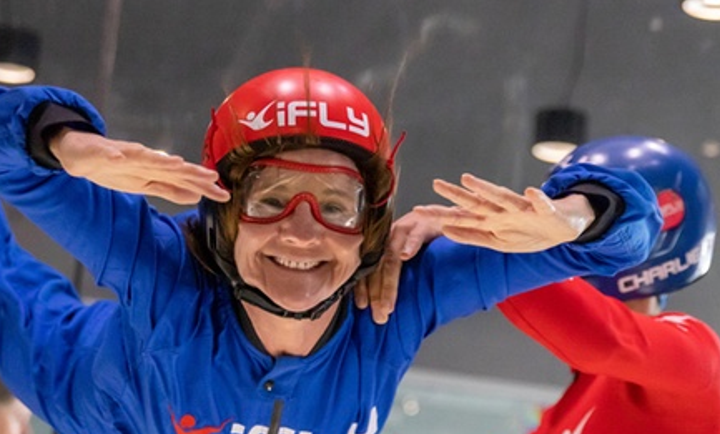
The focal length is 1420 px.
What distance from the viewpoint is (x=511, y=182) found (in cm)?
400

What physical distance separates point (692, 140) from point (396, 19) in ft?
3.17

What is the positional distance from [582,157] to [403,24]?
1.67 m

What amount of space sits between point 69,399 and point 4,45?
5.81 feet

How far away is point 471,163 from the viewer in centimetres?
392

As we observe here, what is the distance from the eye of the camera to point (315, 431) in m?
2.00

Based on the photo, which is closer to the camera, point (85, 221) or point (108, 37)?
point (85, 221)

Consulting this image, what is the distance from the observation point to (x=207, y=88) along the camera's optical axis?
148 inches

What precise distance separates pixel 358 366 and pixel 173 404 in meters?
0.26

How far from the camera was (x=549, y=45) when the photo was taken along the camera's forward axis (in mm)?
4173

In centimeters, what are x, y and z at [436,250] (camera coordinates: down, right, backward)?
(5, 11, -199)

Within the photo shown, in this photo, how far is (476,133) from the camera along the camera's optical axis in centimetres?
396

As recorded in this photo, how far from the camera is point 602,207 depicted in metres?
1.81

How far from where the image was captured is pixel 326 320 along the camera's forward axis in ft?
6.35

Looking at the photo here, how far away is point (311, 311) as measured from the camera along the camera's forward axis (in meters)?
1.87

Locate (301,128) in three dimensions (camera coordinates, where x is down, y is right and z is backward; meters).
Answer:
(-0.12, -0.08, -1.87)

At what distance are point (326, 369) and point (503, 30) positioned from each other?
2312 millimetres

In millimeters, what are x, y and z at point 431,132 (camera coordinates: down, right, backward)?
(-230, 194, -3885)

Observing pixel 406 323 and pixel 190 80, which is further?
pixel 190 80

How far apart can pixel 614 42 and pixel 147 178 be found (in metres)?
2.79
